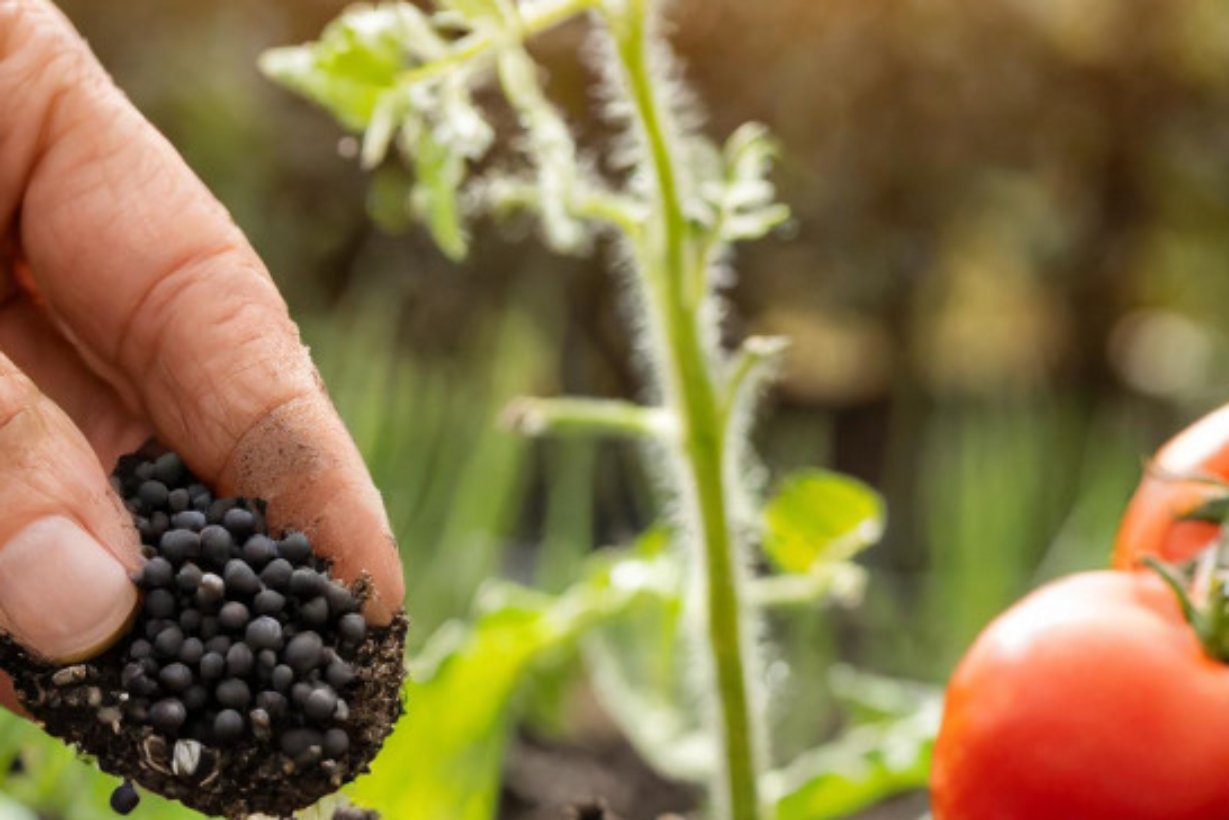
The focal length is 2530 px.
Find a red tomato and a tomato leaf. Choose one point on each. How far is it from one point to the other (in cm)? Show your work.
Red tomato: at (1099, 744), depth ≈ 41.7 cm
Tomato leaf: at (489, 692), depth ≈ 53.7 cm
Gap in the image plane ≈ 9.1 cm
Depth gap = 53.7 − 41.7 = 12.0 cm
Straight-line distance = √(gap in the image plane² + depth gap²) = √(9.1² + 12.0²) = 15.1 cm
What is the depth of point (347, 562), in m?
0.395
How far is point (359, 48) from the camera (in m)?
0.433
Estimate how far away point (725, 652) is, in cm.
46.5
